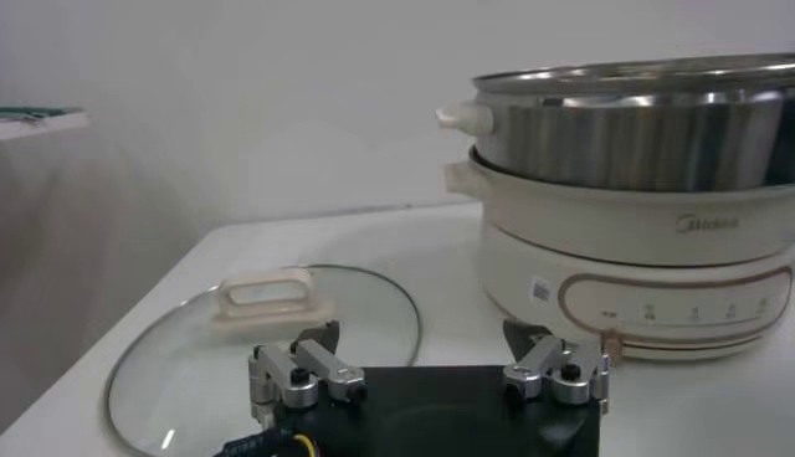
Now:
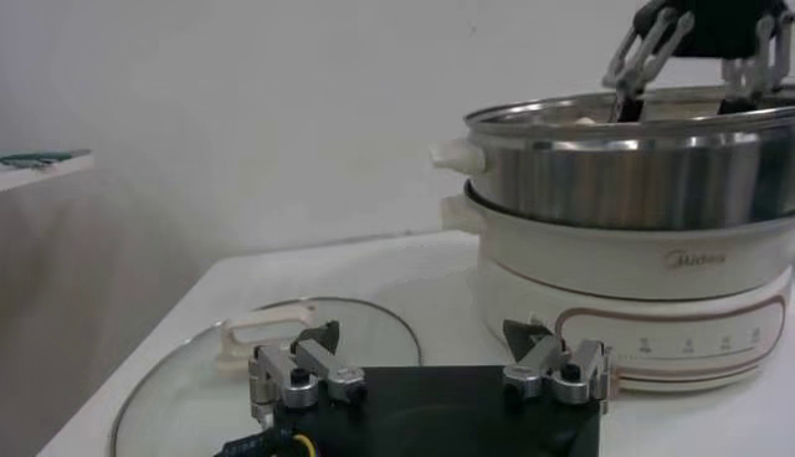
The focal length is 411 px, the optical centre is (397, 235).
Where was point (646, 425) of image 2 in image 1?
[646, 392]
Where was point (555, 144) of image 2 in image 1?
[566, 101]
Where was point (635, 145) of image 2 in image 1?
[650, 102]
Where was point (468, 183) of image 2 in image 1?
[474, 148]
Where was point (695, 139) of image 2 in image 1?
[713, 95]
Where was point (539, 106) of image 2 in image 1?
[550, 74]
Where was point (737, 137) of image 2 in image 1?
[758, 93]
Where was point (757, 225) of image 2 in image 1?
[772, 188]
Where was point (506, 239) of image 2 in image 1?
[511, 202]
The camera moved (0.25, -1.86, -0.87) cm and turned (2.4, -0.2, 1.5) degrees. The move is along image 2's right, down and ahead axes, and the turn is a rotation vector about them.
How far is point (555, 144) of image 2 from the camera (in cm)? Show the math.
In image 1: (566, 101)
Lens distortion: small
Without the rotation = (566, 101) rotated by (-2.4, 0.2, -1.5) degrees = (562, 115)
Disparity in y = 115 − 144 = -29 px
Pixels from centre = 115 − 235 = -120 px
Depth = (focal length × move down − pixels from centre × move ahead) ÷ disparity = (411 × (-1.86) − (-120) × (-0.87)) ÷ (-29) = (-764.46 − 104.4) ÷ (-29) = -868.86 ÷ (-29) = 30.0 cm
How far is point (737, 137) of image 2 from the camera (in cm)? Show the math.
In image 1: (758, 93)
Lens distortion: small
Without the rotation = (758, 93) rotated by (-2.4, 0.2, -1.5) degrees = (752, 102)
Disparity in y = 102 − 137 = -35 px
Pixels from centre = 102 − 235 = -133 px
Depth = (focal length × move down − pixels from centre × move ahead) ÷ disparity = (411 × (-1.86) − (-133) × (-0.87)) ÷ (-35) = (-764.46 − 115.71) ÷ (-35) = -880.17 ÷ (-35) = 25.1 cm
